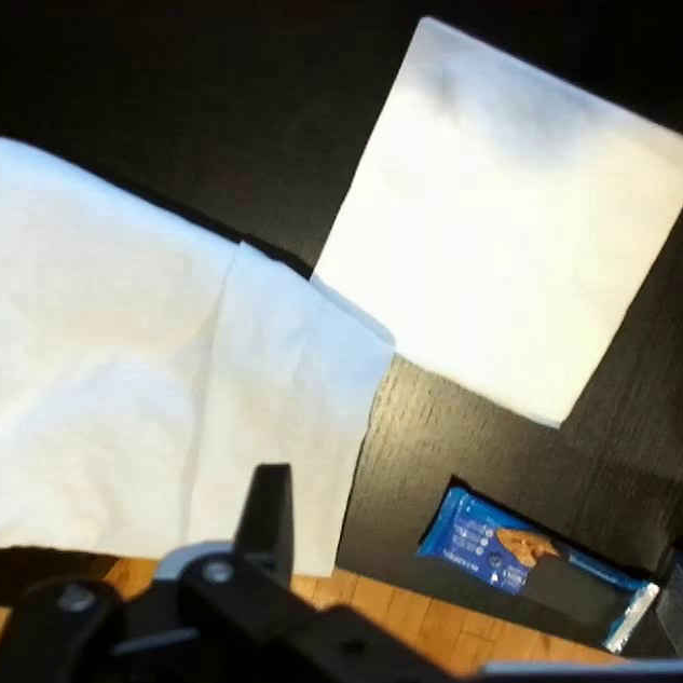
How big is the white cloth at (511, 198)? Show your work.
Physical span ≈ 16.8 cm
Edges: (430, 370), (566, 83)
Apparent span = √((566 - 430)² + (370 - 83)²) = 318 px
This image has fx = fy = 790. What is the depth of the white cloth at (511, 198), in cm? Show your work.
Distance from the camera = focal length × physical span / apparent span = 790 × 16.8 / 318 = 41.7 cm
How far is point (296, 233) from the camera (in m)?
0.44
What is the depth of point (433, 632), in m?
1.38
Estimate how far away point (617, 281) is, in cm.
43.7
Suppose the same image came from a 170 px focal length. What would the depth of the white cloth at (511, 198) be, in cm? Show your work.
Distance from the camera = focal length × physical span / apparent span = 170 × 16.8 / 318 = 9.0 cm
